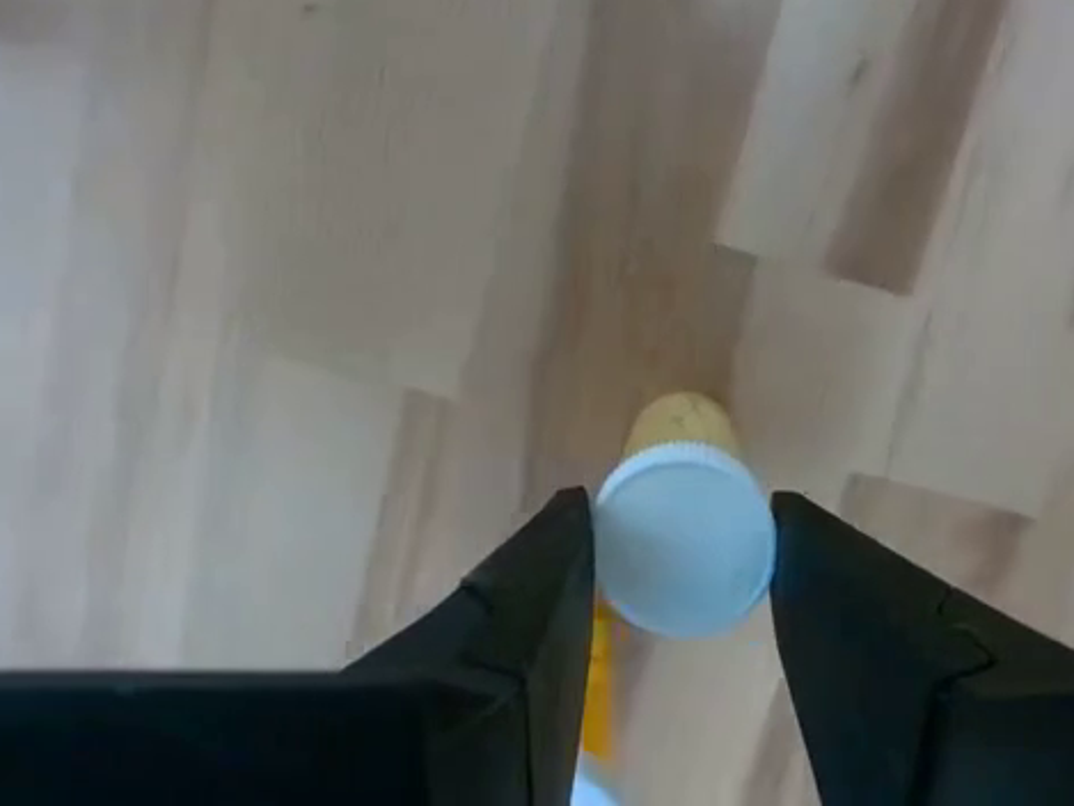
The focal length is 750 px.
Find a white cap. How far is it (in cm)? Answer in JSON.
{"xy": [683, 518], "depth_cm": 9.8}
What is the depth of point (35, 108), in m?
0.145
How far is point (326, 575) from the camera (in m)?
0.163
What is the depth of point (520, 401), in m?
0.156
